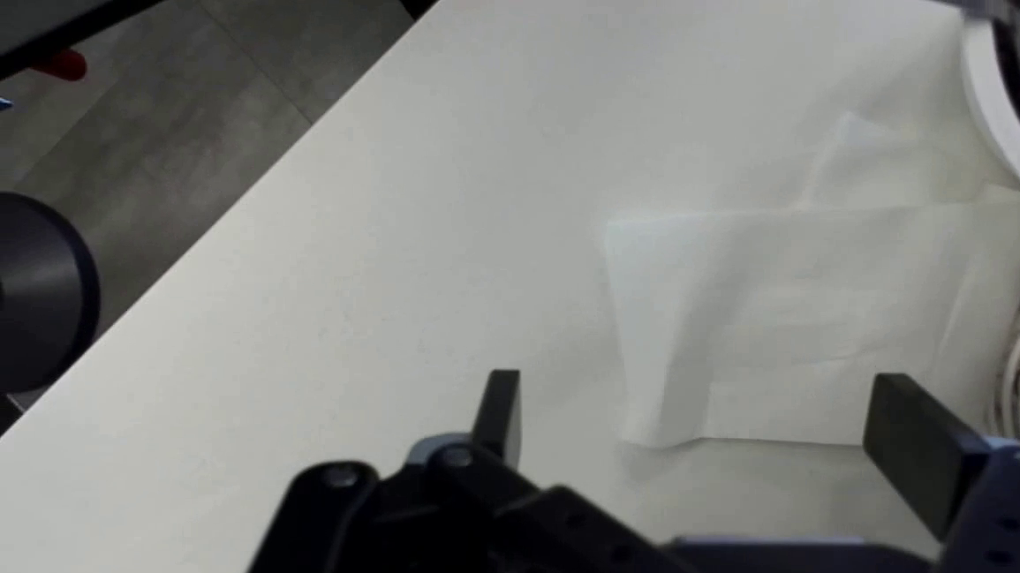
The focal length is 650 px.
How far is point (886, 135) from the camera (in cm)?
22.9
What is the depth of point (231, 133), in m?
1.079
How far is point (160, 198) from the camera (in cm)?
109.2
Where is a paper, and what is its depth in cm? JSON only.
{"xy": [779, 303], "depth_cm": 23.4}
